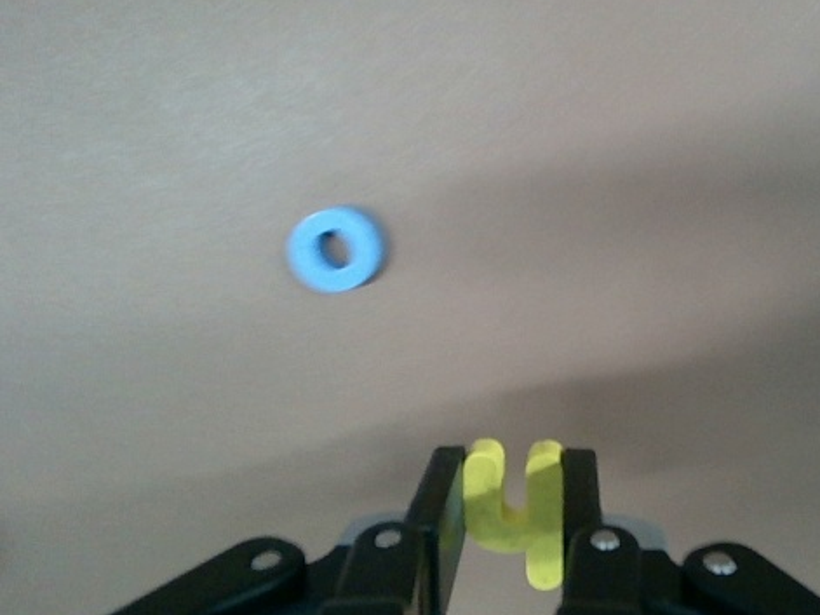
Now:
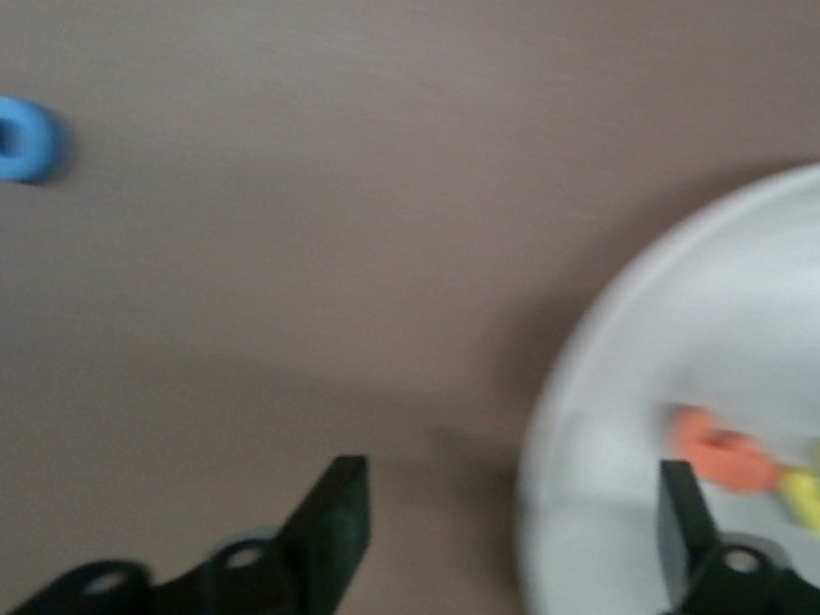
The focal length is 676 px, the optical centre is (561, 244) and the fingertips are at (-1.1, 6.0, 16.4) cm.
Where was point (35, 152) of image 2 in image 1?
[367, 249]
